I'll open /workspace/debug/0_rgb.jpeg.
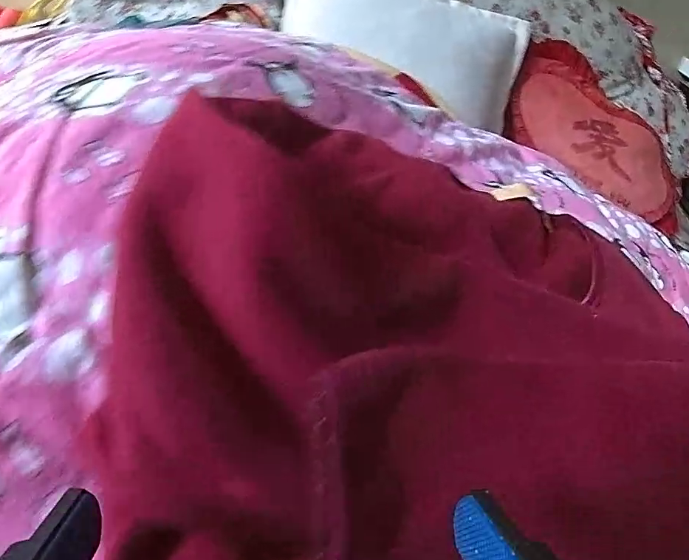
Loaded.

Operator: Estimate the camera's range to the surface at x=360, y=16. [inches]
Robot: The camera is 24.1 inches from the surface at x=360, y=16.
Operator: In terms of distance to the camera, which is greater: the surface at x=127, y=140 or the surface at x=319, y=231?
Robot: The farther one is the surface at x=127, y=140.
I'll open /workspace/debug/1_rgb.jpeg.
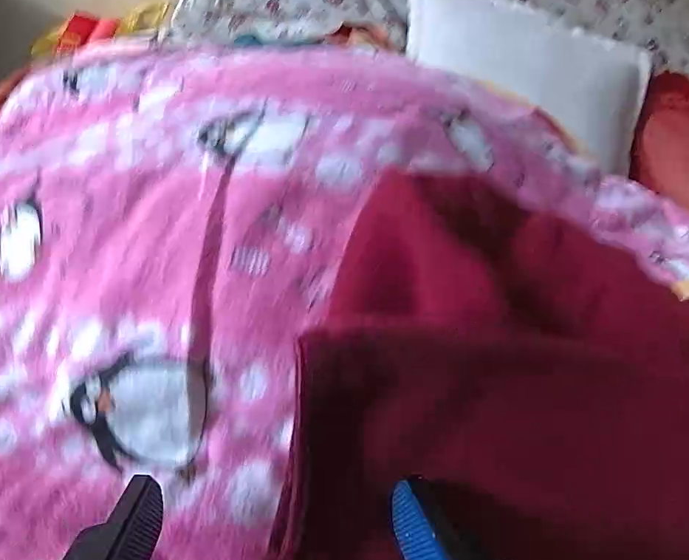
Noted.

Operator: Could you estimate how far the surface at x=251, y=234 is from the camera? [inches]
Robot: It's about 6.3 inches away.
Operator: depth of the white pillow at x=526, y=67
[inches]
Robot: The depth is 21.9 inches.
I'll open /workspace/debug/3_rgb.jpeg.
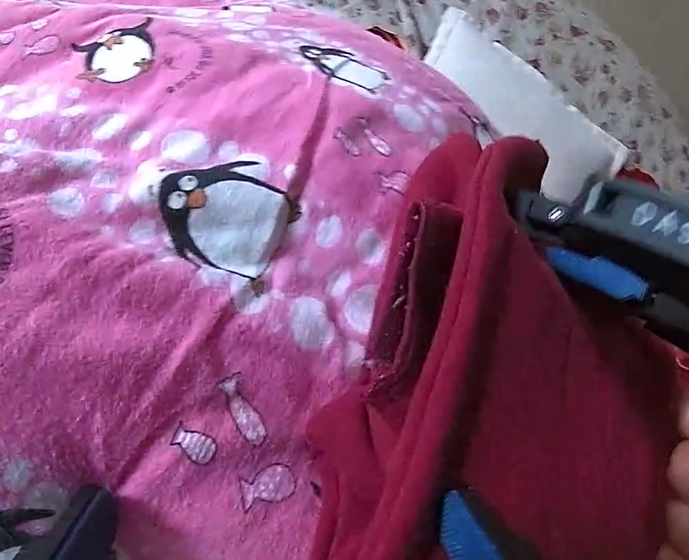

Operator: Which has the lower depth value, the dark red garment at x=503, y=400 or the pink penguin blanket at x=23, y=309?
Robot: The pink penguin blanket is closest.
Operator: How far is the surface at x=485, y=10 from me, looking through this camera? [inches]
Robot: It's roughly 27.6 inches from the lens.
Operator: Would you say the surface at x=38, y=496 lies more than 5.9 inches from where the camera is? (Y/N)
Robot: N
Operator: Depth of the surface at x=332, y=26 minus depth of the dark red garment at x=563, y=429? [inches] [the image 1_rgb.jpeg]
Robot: Looks like 20.3 inches.
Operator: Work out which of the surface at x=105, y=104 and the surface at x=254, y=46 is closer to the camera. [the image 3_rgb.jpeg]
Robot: The surface at x=105, y=104.
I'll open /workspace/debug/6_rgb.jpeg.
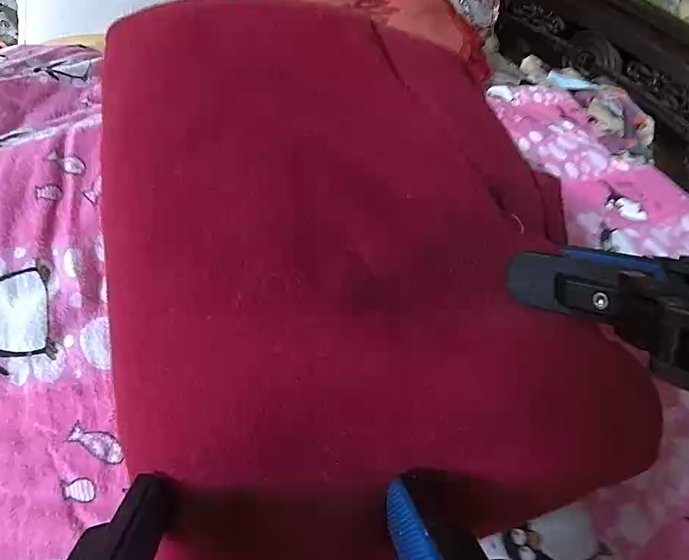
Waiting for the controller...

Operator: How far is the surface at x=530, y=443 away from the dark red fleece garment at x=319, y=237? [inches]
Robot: 3.4 inches
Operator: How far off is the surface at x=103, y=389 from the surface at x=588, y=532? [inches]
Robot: I get 8.0 inches.
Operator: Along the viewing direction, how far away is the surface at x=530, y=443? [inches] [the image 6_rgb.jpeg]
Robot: Close to 4.7 inches.
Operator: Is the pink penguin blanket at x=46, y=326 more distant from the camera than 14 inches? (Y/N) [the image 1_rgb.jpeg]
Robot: N
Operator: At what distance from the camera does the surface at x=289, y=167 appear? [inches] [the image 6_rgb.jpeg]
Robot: 5.5 inches.
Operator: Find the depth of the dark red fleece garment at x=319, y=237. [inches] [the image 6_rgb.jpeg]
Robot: The dark red fleece garment at x=319, y=237 sits about 5.2 inches away.
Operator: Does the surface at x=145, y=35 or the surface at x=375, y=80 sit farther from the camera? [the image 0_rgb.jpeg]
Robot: Farther: the surface at x=375, y=80
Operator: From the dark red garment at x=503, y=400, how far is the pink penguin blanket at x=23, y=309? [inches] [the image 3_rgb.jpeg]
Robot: I'd say 5.4 inches.
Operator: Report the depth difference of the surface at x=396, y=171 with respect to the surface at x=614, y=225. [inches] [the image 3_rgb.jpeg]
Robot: Approximately 2.9 inches.
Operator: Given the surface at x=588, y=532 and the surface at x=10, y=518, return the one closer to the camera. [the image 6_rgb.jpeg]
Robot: It's the surface at x=10, y=518.
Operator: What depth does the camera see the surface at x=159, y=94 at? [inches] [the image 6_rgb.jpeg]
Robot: Looks like 6.0 inches.
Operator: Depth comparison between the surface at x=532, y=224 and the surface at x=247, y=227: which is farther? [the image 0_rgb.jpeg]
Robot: The surface at x=532, y=224, it's more distant.
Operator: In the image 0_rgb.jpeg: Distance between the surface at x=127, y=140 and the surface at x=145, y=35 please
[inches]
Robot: Around 5.6 inches, point to point.
